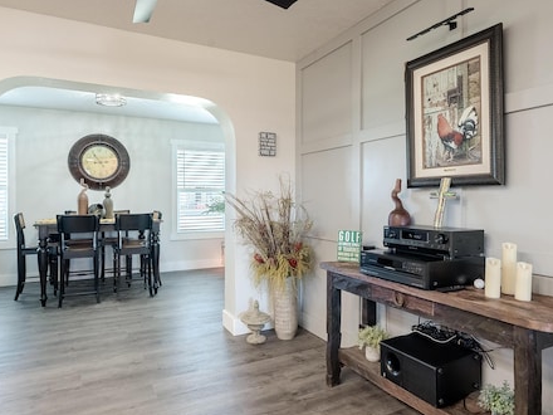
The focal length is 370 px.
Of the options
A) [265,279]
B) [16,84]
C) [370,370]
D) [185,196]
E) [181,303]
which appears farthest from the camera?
[185,196]

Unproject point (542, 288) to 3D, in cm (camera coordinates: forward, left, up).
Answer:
(166, -120, -37)

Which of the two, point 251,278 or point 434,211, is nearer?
point 434,211

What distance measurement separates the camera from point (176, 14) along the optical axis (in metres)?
2.58

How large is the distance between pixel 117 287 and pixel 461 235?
4.29 metres

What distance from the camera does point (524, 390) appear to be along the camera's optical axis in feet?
4.46

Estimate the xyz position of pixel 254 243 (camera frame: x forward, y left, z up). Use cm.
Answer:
(319, 19, -31)

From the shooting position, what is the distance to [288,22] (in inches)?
106

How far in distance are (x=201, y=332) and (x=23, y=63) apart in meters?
2.49

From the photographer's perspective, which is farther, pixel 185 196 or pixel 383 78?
pixel 185 196

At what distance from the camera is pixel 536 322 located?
50.5 inches

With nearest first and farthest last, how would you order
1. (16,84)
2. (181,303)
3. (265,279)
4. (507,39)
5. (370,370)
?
(507,39), (370,370), (16,84), (265,279), (181,303)

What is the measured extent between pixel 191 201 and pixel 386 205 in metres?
4.37

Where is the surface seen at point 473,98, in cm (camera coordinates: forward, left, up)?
(188, -101, 56)

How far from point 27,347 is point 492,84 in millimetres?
3696

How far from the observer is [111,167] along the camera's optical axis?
5587 millimetres

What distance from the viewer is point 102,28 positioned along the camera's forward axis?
276 cm

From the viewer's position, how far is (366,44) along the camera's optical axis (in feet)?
8.74

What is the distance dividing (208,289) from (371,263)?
128 inches

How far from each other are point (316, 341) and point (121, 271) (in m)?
3.61

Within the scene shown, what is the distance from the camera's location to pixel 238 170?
3.26 metres

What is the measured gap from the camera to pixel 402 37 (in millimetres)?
2367
